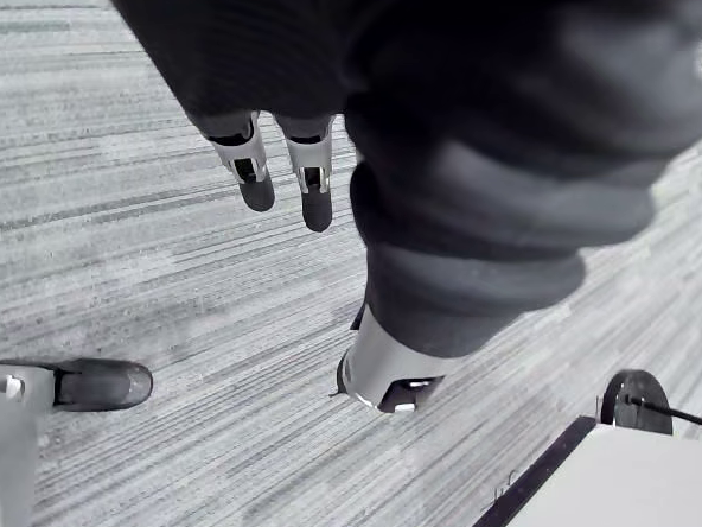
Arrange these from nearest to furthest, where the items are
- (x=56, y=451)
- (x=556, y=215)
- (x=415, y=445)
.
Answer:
1. (x=556, y=215)
2. (x=56, y=451)
3. (x=415, y=445)

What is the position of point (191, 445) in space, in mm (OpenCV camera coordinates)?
(-232, 267, 523)

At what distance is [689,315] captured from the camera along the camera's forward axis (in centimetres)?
120.3

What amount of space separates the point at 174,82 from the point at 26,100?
2.008ft

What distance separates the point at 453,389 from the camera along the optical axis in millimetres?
720

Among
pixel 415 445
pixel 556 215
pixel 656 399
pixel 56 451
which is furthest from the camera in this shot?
pixel 656 399

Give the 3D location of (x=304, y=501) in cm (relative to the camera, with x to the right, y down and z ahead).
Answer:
(-7.5, 38.5, 57.2)

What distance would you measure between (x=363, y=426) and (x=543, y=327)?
525 millimetres

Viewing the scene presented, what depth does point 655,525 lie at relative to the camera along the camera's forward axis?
59.9 centimetres

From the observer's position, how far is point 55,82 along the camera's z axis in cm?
52.7

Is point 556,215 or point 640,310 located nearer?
point 556,215

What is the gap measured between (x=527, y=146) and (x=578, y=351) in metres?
1.048

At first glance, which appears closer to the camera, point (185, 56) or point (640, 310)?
point (185, 56)

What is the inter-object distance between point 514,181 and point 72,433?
2.001 ft

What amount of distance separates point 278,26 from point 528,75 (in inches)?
1.70

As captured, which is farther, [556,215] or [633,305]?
[633,305]

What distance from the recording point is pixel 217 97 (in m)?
0.090

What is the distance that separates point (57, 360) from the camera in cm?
47.4

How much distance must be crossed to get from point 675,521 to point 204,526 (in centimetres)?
77.5

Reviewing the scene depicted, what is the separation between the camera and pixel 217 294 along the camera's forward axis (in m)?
0.567

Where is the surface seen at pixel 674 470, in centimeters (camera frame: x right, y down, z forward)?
(65.0, 41.6, 69.5)

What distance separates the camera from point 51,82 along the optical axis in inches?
20.69

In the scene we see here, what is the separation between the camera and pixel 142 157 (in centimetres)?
55.5
